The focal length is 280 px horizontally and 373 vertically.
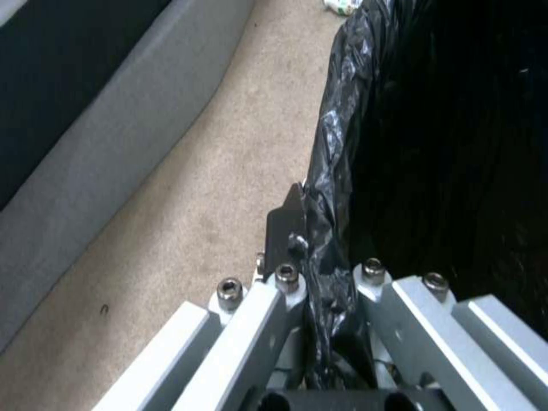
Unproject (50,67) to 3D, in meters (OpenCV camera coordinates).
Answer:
(-0.337, -0.165, 0.421)

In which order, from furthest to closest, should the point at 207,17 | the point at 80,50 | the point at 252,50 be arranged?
1. the point at 252,50
2. the point at 207,17
3. the point at 80,50

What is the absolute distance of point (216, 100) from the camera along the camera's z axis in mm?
735

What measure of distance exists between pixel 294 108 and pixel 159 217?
353mm

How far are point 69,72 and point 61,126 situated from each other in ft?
0.22

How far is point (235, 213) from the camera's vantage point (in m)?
0.55

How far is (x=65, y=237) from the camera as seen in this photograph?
0.57 m

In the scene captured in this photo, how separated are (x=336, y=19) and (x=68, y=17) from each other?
0.62 meters

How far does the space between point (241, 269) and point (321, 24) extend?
0.57 meters

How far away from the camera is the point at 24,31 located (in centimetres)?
37.7

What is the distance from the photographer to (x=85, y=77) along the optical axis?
1.555 feet

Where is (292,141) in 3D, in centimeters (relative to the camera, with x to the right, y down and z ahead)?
(4.3, -11.2, 60.3)

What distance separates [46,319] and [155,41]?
48.2cm

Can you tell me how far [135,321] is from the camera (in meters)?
0.52

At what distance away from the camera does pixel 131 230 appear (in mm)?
612

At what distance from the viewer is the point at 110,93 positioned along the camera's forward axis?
20.53 inches

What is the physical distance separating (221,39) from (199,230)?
1.339 feet

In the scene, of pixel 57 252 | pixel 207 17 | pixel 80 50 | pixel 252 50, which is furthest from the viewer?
pixel 252 50

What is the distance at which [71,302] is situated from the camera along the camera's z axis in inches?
22.70

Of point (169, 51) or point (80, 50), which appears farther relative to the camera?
point (169, 51)

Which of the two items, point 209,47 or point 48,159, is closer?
point 48,159

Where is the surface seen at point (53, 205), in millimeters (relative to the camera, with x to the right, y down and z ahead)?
(-414, -9, 524)

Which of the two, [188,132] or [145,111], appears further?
[188,132]
